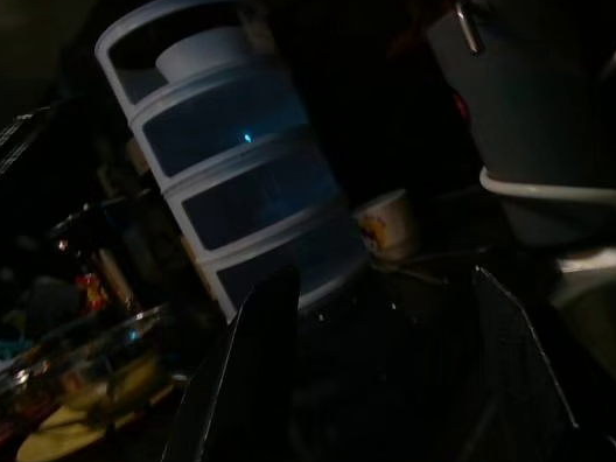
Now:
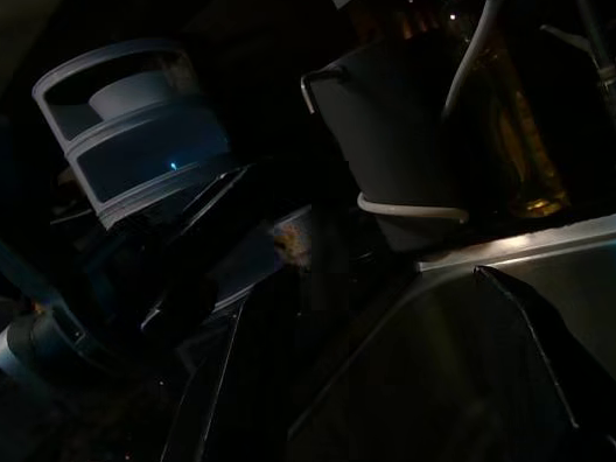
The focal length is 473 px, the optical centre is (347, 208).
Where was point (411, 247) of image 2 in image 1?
[551, 241]
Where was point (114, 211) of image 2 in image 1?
[182, 189]
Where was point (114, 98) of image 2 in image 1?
[184, 57]
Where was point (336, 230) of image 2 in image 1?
[431, 217]
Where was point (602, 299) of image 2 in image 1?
out of view
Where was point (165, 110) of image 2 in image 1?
[240, 71]
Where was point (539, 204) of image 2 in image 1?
out of view
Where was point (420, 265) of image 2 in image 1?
[563, 264]
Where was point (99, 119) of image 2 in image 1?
[167, 81]
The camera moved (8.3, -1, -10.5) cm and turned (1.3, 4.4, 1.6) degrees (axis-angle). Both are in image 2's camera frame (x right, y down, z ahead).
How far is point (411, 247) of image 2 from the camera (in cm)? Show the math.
Match in image 1: (551, 241)
Lens distortion: small
Without the rotation = (551, 241) rotated by (-1.3, -4.4, -1.6) degrees = (510, 246)
Parallax in x = 510 - 411 = 99 px
Pixels from centre = 510 - 347 = 163 px
Depth = (focal length × move right - pixels from centre × move ahead) / parallax = (473 × 8.3 - 163 × (-10.5)) / 99 = (3925.9 - (-1711.5)) / 99 = 5637.4 / 99 = 56.9 cm
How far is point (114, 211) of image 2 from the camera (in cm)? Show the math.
Match in image 1: (182, 189)
Lens distortion: small
Without the rotation = (182, 189) rotated by (-1.3, -4.4, -1.6) degrees = (140, 205)
Parallax in x = 140 - 114 = 26 px
Pixels from centre = 140 - 347 = -207 px
Depth = (focal length × move right - pixels from centre × move ahead) / parallax = (473 × 8.3 - (-207) × (-10.5)) / 26 = (3925.9 - 2173.5) / 26 = 1752.4 / 26 = 67.4 cm
